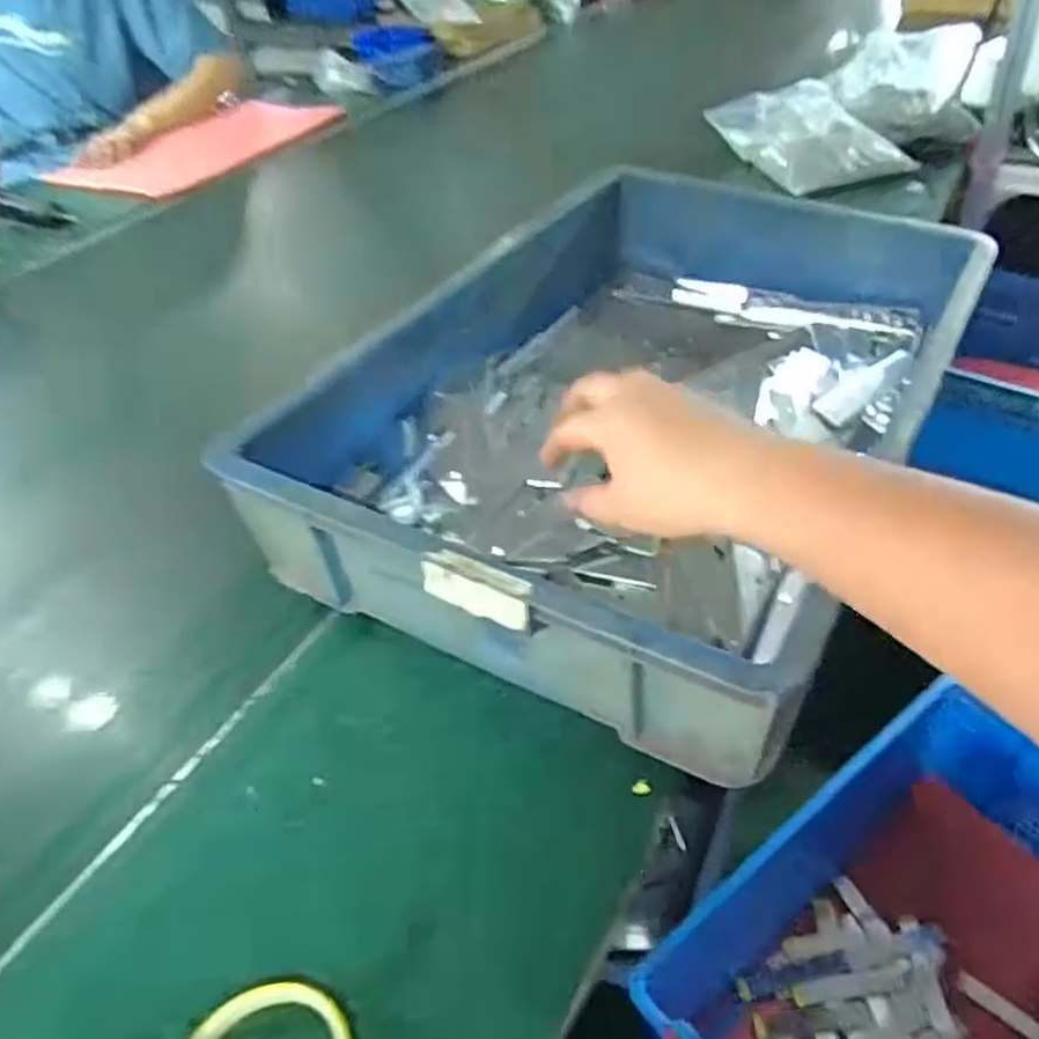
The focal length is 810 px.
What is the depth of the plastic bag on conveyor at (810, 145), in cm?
127.9
